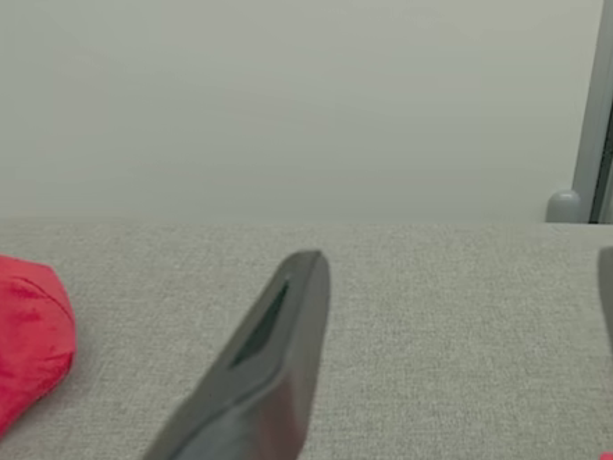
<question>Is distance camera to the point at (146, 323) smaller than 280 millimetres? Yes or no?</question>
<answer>No.</answer>
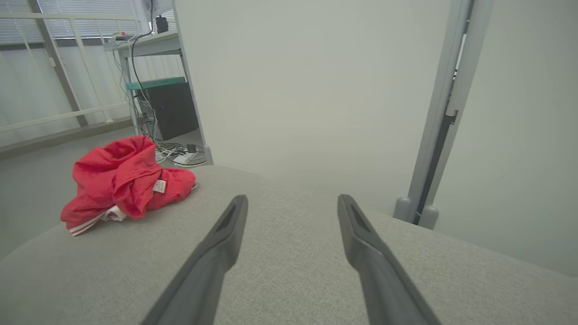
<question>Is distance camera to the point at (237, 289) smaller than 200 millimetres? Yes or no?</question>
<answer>No.</answer>
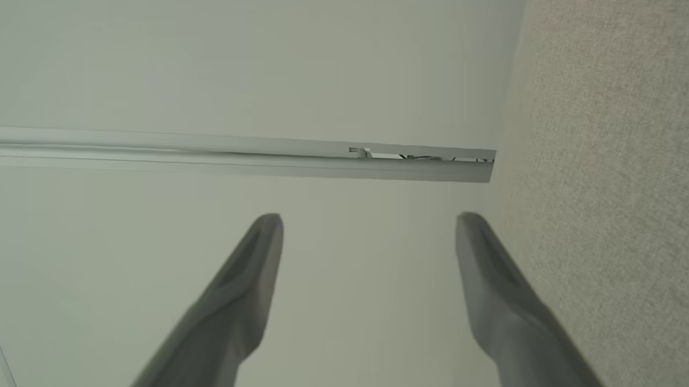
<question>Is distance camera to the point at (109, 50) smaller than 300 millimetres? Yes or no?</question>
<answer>No.</answer>
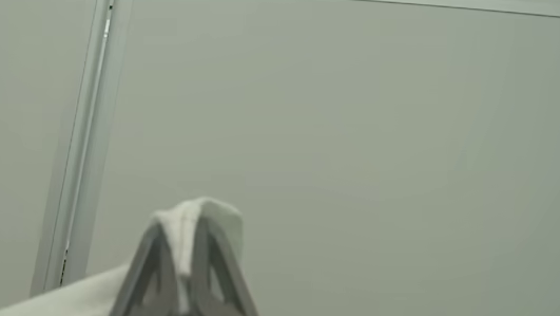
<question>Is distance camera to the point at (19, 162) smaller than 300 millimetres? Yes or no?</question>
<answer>No.</answer>
